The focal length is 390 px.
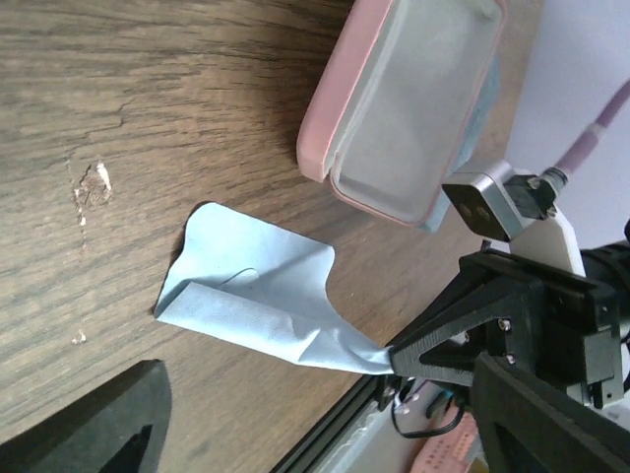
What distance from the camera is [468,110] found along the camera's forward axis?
0.254 m

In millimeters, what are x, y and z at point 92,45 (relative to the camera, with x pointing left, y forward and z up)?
(73, 122, 62)

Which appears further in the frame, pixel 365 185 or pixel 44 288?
pixel 365 185

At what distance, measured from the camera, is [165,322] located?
181mm

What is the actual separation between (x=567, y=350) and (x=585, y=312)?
0.074 feet

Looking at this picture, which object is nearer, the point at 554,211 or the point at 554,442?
the point at 554,442

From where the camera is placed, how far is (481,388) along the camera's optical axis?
8.5cm

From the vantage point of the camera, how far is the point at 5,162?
11.4cm

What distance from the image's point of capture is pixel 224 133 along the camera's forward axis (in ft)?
0.572

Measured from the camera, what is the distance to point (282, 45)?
0.185 meters

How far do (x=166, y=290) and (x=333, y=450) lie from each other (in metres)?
0.308

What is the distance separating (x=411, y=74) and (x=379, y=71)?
0.081 ft

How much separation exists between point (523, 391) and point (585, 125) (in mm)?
655

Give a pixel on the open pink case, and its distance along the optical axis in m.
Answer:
(395, 100), 0.248 m

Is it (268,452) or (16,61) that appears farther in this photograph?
(268,452)

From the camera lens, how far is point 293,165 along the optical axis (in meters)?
0.219

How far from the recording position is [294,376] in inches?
11.58

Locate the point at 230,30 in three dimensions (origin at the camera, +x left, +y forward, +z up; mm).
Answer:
(37, 160, 88)
